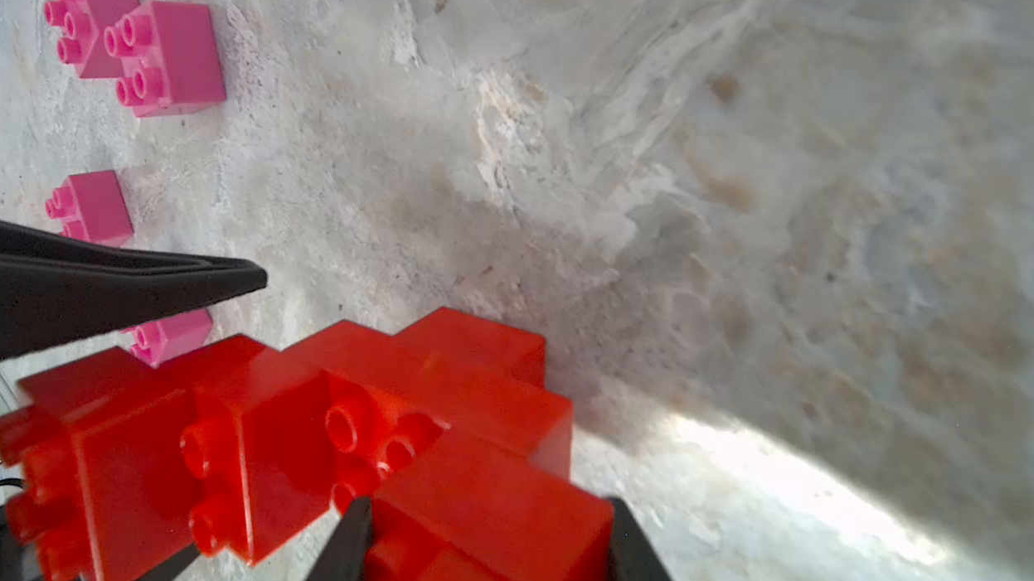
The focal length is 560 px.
true width of the pink block at (163, 37)	1.3 inches
less depth (the pink lego brick at (85, 203) vs the pink block at (163, 37))	the pink block
